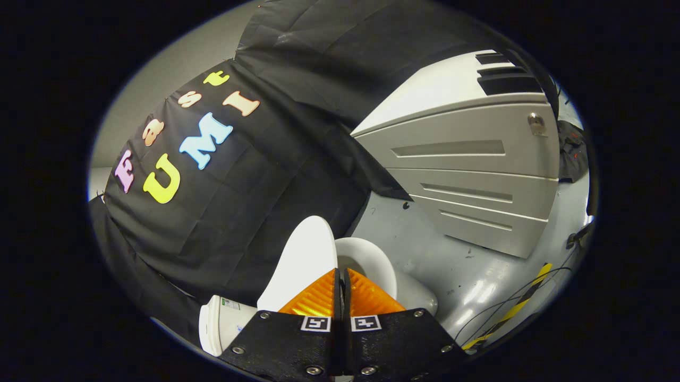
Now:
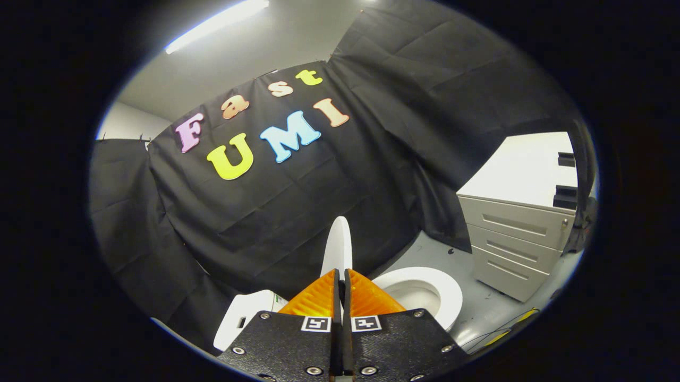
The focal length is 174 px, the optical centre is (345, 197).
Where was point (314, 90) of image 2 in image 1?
[222, 89]
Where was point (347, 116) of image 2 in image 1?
[257, 102]
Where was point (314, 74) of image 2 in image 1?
[221, 74]
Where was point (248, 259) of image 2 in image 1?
[212, 272]
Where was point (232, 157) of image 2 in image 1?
[162, 180]
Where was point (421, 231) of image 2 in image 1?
[370, 191]
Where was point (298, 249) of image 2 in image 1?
[250, 247]
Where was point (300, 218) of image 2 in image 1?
[239, 216]
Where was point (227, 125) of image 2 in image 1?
[151, 151]
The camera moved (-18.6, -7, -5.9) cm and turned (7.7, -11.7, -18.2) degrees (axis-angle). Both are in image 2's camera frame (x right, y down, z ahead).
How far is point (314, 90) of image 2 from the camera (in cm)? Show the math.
Match in image 1: (222, 89)
Lens distortion: too large to triangulate
Depth ~ 117.0 cm
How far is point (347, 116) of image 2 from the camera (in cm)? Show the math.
Match in image 1: (257, 102)
Lens distortion: too large to triangulate
Depth ~ 119.1 cm
